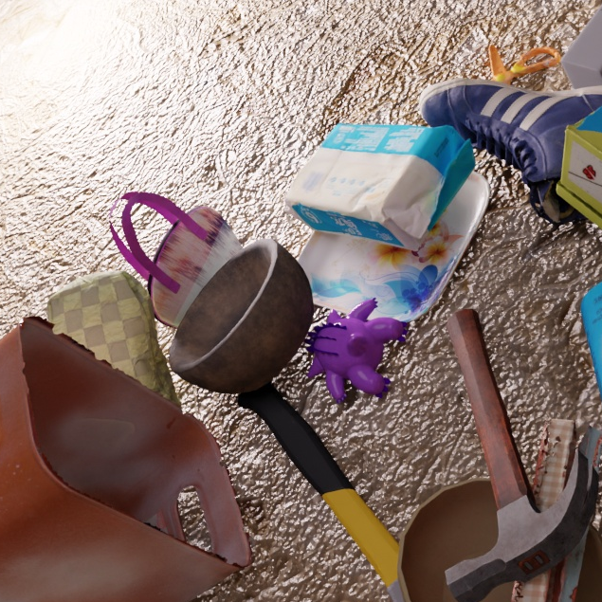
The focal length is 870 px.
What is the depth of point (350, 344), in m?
0.79
